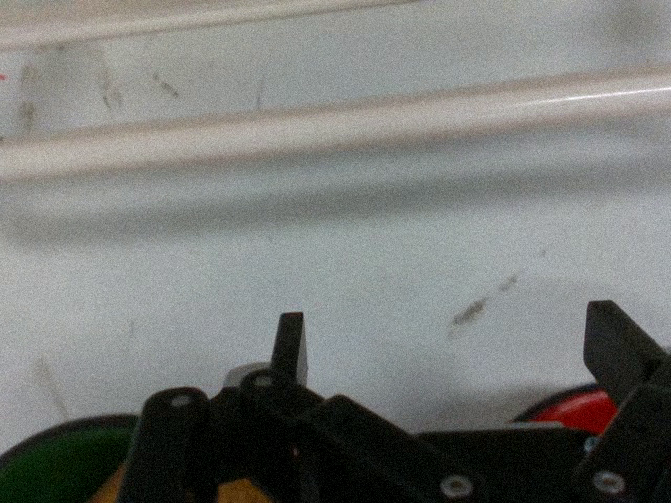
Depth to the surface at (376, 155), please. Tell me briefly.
Maybe 12.7 inches.
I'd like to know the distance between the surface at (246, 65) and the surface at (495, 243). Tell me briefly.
approx 6.3 inches
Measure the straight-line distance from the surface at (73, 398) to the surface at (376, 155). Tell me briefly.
Around 7.5 inches.
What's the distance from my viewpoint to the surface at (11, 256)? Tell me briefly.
Estimated at 13.0 inches.
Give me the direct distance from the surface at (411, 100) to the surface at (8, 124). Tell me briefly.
Around 9.5 inches.
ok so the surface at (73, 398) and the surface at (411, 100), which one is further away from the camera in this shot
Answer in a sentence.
It would be the surface at (73, 398).
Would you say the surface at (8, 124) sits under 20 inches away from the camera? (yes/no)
yes
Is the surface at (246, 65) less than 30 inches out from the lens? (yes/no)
yes
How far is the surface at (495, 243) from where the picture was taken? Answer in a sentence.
It's about 12.1 inches away.
